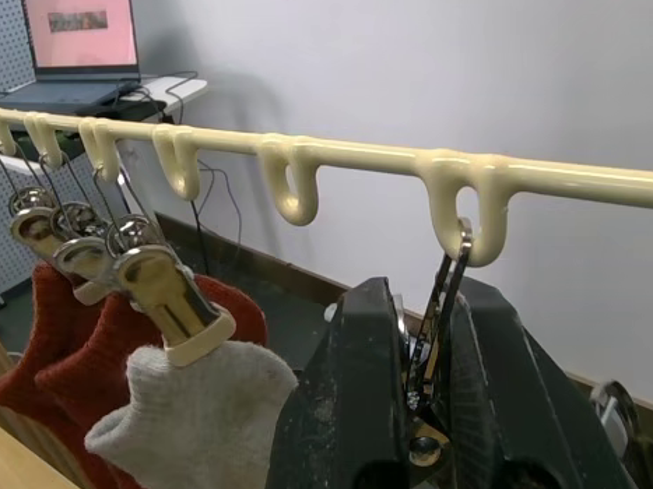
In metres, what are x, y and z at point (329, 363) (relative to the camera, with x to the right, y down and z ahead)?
(0.000, 0.016, 0.072)

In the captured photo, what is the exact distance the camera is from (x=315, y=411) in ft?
0.218

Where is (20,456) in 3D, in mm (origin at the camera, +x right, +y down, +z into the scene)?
(-206, 143, 381)

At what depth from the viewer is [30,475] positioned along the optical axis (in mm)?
367

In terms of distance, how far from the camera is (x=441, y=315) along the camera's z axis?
0.274ft

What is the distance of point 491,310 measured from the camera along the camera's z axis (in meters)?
0.079

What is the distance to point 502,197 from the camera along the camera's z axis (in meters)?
0.084

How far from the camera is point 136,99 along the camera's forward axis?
4.107 ft

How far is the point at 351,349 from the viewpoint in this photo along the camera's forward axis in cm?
7.3

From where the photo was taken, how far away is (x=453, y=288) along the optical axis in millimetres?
83

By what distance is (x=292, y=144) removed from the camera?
0.327 ft
